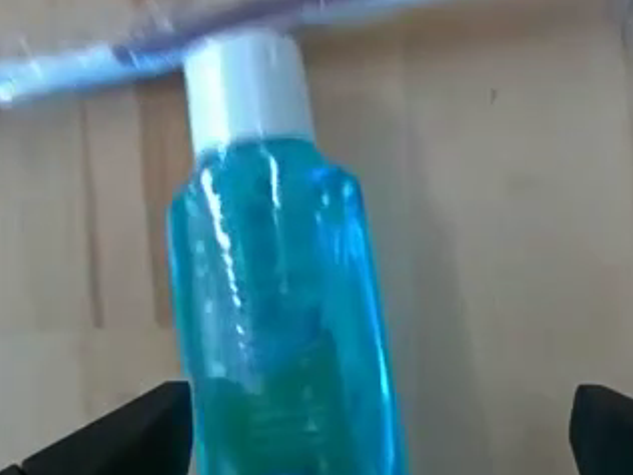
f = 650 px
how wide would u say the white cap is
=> 2.1cm
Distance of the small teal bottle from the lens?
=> 10.2cm
